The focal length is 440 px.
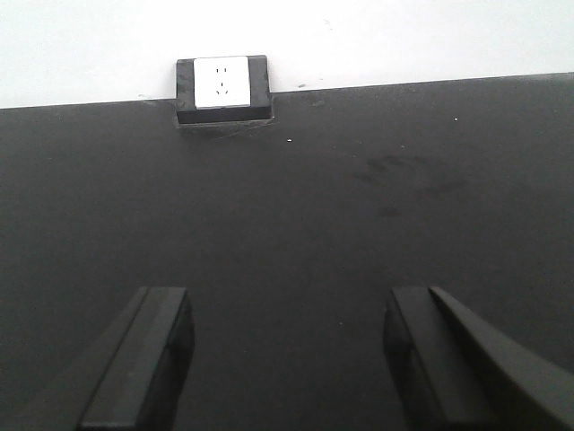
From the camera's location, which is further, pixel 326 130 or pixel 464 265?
pixel 326 130

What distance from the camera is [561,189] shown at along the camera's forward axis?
1.804ft

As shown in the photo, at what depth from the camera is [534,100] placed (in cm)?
71.3

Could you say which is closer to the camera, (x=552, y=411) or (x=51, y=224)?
(x=552, y=411)

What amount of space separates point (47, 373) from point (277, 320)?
20.4cm

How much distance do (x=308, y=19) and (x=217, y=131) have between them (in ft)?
0.736

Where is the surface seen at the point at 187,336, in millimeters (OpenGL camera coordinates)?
(-25, -34, -111)

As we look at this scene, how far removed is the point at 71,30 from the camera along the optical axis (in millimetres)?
671

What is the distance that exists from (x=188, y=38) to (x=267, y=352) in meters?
0.510

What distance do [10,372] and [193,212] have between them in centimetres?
24.0

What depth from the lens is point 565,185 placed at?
0.554 meters

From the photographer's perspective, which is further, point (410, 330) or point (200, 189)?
point (200, 189)

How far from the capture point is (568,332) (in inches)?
15.74

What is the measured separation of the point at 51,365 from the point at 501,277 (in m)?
0.430

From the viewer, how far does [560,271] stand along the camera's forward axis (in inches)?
17.80

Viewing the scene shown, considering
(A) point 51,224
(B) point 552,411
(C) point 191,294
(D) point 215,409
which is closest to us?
(B) point 552,411

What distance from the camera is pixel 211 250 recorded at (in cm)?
49.1

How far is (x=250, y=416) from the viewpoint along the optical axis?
0.353 m

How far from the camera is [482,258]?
46.9 cm

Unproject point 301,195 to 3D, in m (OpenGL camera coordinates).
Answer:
(0.019, 0.008, -0.558)

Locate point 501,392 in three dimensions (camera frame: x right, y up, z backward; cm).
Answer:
(3.7, -3.3, -7.7)

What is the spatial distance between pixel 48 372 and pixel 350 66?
0.606m

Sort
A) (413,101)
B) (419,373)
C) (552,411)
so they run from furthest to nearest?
(413,101), (419,373), (552,411)
